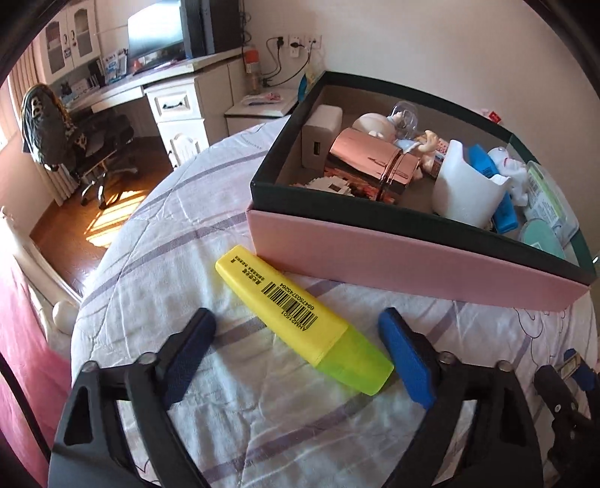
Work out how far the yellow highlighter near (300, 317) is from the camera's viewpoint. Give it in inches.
3.9in.
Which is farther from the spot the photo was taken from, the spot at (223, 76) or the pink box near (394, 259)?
The spot at (223, 76).
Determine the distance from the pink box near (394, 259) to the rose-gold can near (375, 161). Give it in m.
0.061m.
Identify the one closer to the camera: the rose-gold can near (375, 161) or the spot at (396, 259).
The spot at (396, 259).
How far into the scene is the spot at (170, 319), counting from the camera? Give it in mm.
108mm.
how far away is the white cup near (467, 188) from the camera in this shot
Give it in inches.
4.6in.
